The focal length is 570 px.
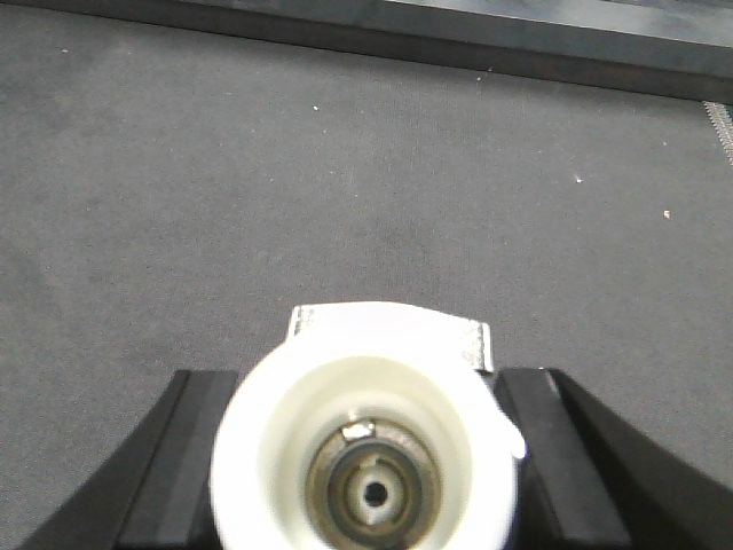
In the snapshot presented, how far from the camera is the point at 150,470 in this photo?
8.1 centimetres

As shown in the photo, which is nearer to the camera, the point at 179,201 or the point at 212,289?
the point at 212,289

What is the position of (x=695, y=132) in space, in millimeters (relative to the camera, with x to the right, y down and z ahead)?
(407, -153, 705)

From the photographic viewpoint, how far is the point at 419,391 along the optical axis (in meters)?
0.096

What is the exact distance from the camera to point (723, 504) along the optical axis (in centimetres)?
6.9

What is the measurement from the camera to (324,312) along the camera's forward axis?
12.6 centimetres

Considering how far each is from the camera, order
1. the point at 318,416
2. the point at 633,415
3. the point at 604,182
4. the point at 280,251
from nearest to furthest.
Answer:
the point at 318,416 → the point at 633,415 → the point at 280,251 → the point at 604,182

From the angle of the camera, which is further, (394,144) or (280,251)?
(394,144)

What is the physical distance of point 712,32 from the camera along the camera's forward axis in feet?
2.354

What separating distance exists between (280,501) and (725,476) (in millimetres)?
480

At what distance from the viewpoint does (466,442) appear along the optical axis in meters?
0.085

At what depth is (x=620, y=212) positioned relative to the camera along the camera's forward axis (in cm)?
61.3

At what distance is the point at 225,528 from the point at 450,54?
0.755 m

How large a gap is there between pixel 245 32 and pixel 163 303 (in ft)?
1.439

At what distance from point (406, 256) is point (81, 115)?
406mm

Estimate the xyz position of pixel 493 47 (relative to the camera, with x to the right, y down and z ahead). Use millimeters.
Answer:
(165, -270, 737)

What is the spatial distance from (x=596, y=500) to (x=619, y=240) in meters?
0.563

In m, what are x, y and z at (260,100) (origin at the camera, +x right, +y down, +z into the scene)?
(-0.127, -0.189, 0.686)

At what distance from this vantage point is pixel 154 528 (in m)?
0.071

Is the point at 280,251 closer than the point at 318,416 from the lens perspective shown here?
No

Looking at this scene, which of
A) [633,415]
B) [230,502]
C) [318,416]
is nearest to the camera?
[230,502]

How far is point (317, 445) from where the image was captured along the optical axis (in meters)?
0.097

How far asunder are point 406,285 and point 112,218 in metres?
0.293
